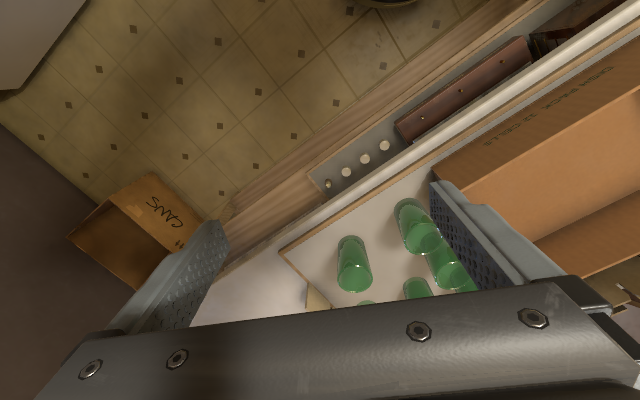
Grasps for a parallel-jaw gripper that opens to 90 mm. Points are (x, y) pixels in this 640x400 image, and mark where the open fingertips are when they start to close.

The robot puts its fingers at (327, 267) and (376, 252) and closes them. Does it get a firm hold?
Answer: Yes

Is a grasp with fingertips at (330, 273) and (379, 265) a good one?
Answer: Yes

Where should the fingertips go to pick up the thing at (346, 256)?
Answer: [[330, 267], [377, 263]]

